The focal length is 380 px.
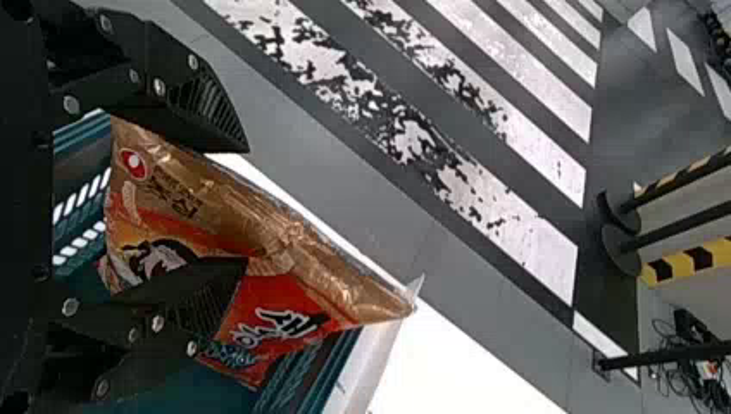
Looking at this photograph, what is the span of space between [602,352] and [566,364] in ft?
0.923

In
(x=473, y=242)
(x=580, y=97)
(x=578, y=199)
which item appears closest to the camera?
(x=473, y=242)

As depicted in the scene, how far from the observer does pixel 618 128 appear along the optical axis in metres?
3.098

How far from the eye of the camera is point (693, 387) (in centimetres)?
188.6

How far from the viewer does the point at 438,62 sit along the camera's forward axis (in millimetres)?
2231

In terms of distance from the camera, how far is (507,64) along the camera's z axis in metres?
2.670

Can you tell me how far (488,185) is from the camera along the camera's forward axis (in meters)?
1.893

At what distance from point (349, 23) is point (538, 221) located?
4.779ft

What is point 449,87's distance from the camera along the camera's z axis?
2.161m

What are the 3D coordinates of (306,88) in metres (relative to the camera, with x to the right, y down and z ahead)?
(-0.257, -0.502, 1.610)

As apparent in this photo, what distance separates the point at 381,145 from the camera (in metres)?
1.667

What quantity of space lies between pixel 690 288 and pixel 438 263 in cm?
162.5

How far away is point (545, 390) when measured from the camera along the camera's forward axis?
1453mm

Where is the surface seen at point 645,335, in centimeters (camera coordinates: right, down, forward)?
(144.6, 67.4, 191.2)

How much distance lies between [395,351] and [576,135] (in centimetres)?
276.5

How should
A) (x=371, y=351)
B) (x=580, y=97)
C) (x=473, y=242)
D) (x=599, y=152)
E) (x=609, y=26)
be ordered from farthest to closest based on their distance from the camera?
(x=609, y=26), (x=580, y=97), (x=599, y=152), (x=473, y=242), (x=371, y=351)

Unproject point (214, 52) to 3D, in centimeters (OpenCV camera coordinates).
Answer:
(-59.8, -60.5, 147.2)

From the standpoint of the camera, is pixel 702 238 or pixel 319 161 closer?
pixel 319 161

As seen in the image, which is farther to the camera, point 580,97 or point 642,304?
point 580,97

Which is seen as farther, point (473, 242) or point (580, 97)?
point (580, 97)

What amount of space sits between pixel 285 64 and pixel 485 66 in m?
1.484

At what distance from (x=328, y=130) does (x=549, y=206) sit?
1.315m

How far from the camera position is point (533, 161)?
221.0 cm
